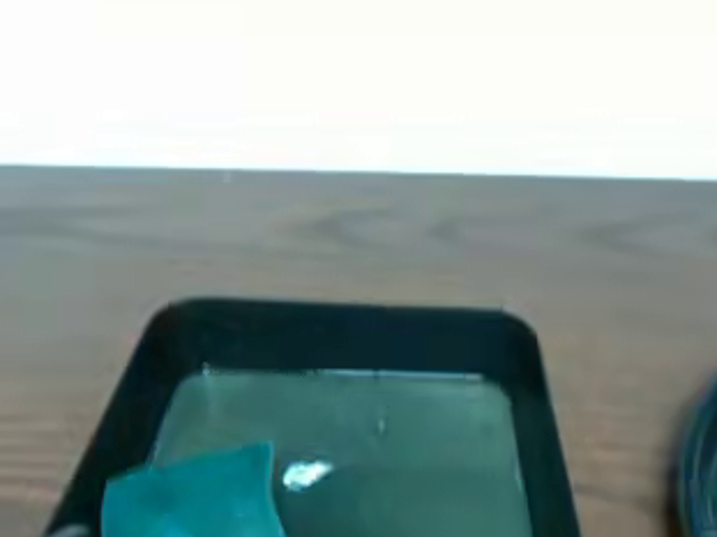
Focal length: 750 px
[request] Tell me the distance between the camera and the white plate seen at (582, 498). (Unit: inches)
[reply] can't see any white plate
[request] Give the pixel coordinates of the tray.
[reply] (561, 512)
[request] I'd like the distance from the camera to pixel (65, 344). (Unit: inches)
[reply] ~16.6 inches
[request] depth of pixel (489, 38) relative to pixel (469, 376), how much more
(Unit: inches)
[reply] ~6.0 inches
